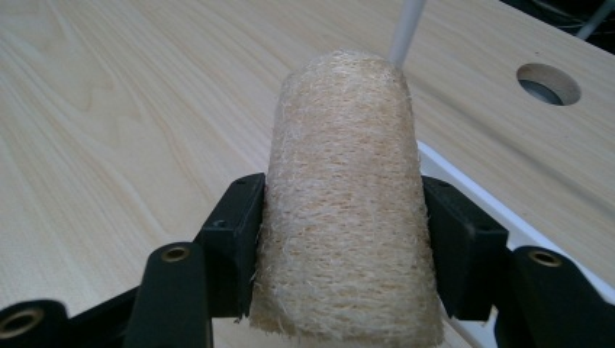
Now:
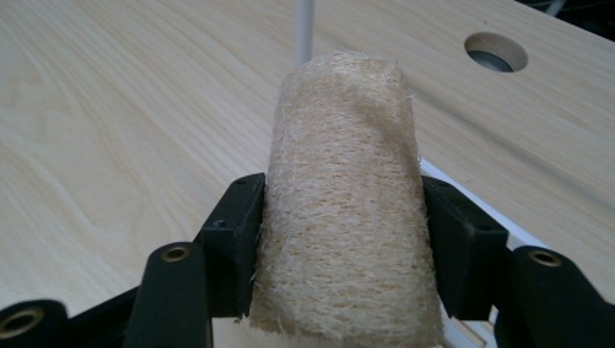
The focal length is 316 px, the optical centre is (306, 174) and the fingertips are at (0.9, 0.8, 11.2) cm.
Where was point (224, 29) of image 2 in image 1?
[282, 46]
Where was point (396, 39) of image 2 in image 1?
[449, 65]
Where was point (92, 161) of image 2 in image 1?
[162, 169]
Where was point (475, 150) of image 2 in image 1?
[530, 182]
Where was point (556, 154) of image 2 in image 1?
[612, 192]
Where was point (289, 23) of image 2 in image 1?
[344, 43]
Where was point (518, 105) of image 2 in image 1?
[572, 139]
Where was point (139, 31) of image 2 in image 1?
[202, 43]
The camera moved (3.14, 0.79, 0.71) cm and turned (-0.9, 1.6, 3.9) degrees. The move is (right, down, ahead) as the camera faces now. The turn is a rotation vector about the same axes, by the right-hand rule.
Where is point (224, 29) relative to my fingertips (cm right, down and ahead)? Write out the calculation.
Match in image 1: (282, 46)
Lens distortion: small
With the camera's turn undone = (282, 46) rotated by (0.9, -1.6, -3.9) degrees = (264, 42)
Parallax in x = 264 - 224 = 40 px
Pixels from centre = 264 - 306 = -42 px
Depth = (focal length * move right - pixels from centre * move ahead) / parallax = (316 * 3.14 - (-42) * 0.71) / 40 = (992.24 - (-29.82)) / 40 = 1022.06 / 40 = 25.6 cm
Right of the camera = (x - centre x) * depth / focal length = (224 - 306) * 25.6 / 316 = -6.6 cm
Down from the camera = (y - centre y) * depth / focal length = (29 - 174) * 25.6 / 316 = -11.7 cm
From the fingertips = (right, down, depth) - fingertips = (-6.6, -11.7, 25.6) - (0.9, 0.8, 11.2) = (-7.5, -12.5, 14.4) cm
Would closing now pinch that exact spot? no
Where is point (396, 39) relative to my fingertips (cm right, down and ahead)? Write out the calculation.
Match in image 1: (449, 65)
Lens distortion: small
With the camera's turn undone = (449, 65) rotated by (0.9, -1.6, -3.9) degrees = (431, 52)
Parallax in x = 431 - 396 = 35 px
Pixels from centre = 431 - 306 = 125 px
Depth = (focal length * move right - pixels from centre * move ahead) / parallax = (316 * 3.14 - 125 * 0.71) / 35 = (992.24 - 88.75) / 35 = 903.49 / 35 = 25.8 cm
Right of the camera = (x - centre x) * depth / focal length = (396 - 306) * 25.8 / 316 = 7.3 cm
Down from the camera = (y - centre y) * depth / focal length = (39 - 174) * 25.8 / 316 = -11.0 cm
From the fingertips = (right, down, depth) - fingertips = (7.3, -11.0, 25.8) - (0.9, 0.8, 11.2) = (6.4, -11.8, 14.6) cm
Would closing now pinch that exact spot? no
